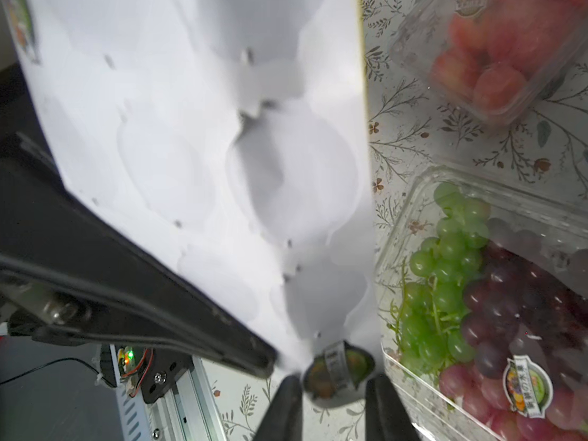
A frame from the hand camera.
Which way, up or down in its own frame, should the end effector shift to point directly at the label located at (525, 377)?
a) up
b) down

b) down

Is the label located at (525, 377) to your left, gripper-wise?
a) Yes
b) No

b) No

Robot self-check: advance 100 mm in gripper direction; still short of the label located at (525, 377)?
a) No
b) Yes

a) No

